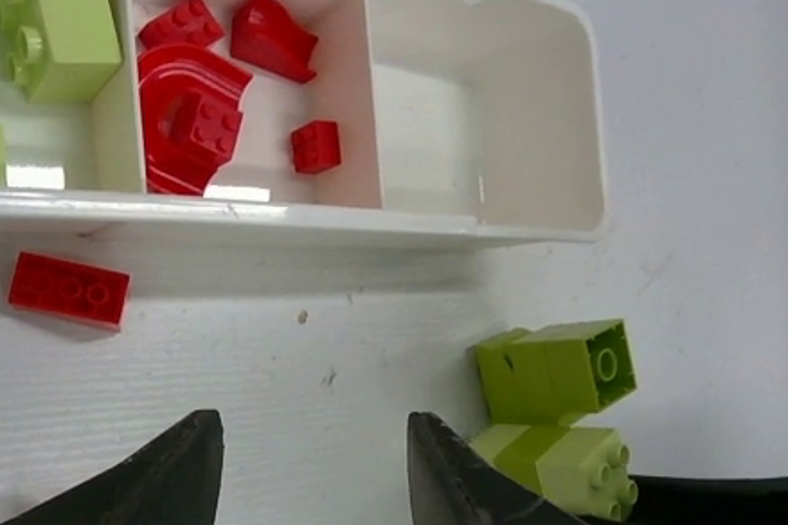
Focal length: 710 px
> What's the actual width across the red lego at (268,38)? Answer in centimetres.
Around 2.1 cm across.
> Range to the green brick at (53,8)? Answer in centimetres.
It's roughly 18.3 cm from the lens.
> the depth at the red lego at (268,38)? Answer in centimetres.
Roughly 24.2 cm.
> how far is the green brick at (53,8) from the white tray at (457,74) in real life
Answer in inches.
I get 7.6 in.
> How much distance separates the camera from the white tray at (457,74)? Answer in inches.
About 12.7 in from the camera.
